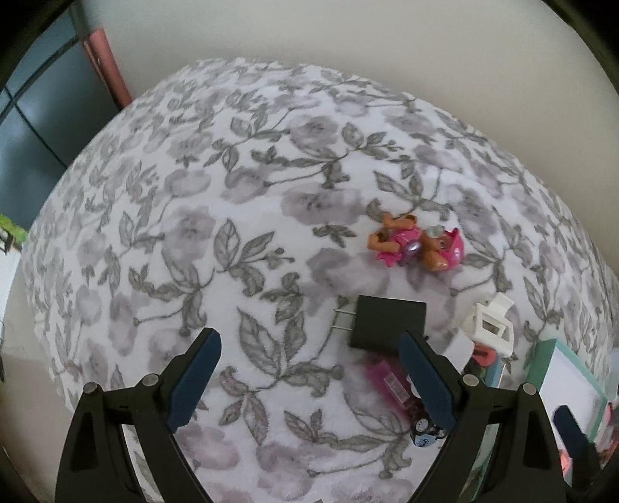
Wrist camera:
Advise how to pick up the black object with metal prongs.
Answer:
Grip its body, not the prongs.
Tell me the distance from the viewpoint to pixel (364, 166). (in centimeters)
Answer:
23.4 centimeters.
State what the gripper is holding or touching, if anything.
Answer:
The gripper's jaws are open and don't appear to be holding anything.
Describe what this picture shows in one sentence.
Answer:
An open gripper hovers over a floral-patterned fabric surface with a small pink-clothed doll, a black plug adapter and a cluster of other small items on it.
